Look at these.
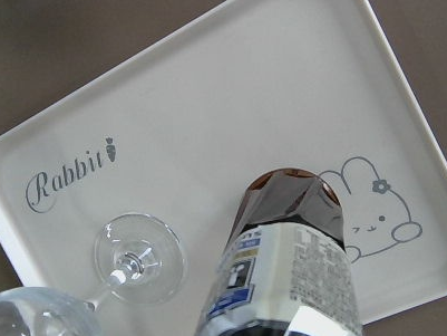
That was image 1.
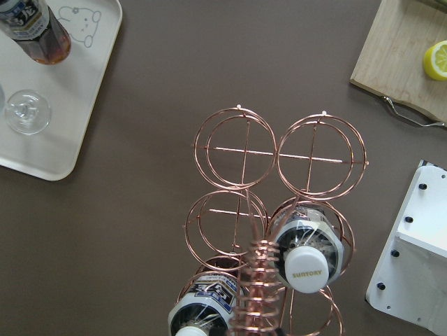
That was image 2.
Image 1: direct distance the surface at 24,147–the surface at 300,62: 21.1 centimeters
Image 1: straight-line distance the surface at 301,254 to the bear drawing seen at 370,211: 16.3 centimeters
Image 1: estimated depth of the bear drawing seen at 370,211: 32.9 centimeters
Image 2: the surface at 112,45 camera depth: 50.5 centimeters
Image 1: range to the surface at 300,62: 32.1 centimeters
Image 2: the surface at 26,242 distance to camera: 50.8 centimeters
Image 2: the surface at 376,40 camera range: 51.7 centimeters
